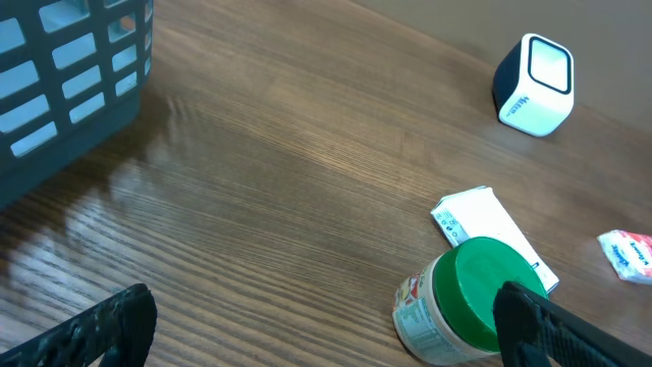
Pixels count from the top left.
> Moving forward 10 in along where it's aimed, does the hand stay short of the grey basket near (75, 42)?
no
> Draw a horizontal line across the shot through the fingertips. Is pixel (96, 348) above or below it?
Pixel (96, 348) appears below the fingertips in the shot.
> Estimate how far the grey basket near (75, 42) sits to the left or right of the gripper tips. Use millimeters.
134 mm left to line up with the grey basket near (75, 42).
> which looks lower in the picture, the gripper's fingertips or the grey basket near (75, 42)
The gripper's fingertips are lower in the picture.
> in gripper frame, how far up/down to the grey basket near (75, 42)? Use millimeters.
The TCP, moving up or down in the tool frame to center on the grey basket near (75, 42), needs to go 63 mm up.
